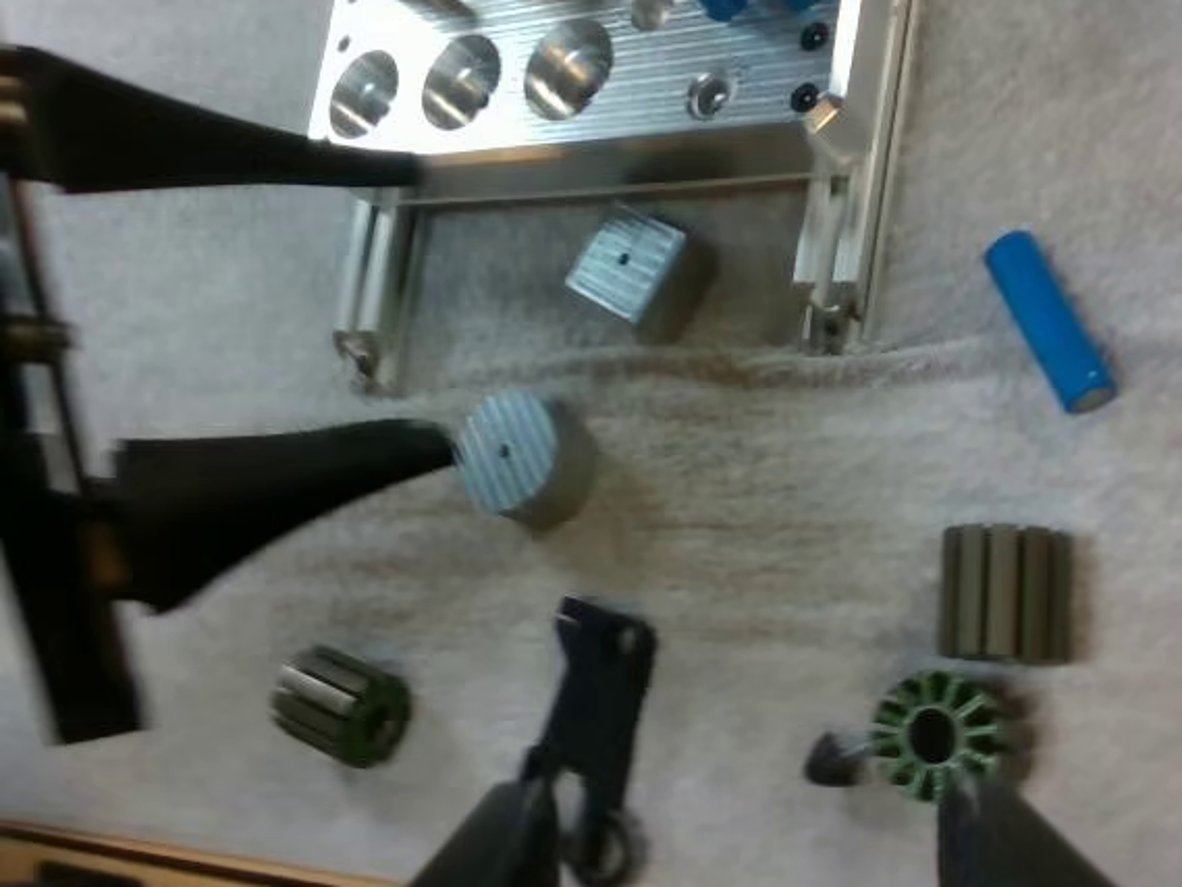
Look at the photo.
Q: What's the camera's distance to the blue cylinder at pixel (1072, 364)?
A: 40.4 cm.
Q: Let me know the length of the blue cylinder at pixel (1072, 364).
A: 6.6 cm.
